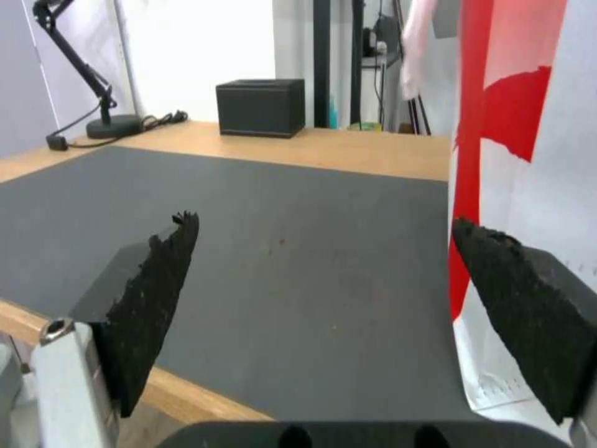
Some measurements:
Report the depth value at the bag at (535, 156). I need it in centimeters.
roughly 16.3 centimeters

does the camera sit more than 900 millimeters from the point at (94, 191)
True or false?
false

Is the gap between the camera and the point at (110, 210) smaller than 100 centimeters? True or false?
true

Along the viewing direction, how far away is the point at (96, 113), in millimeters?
roughly 1095 millimeters

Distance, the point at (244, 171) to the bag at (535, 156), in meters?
roughly 0.489 meters

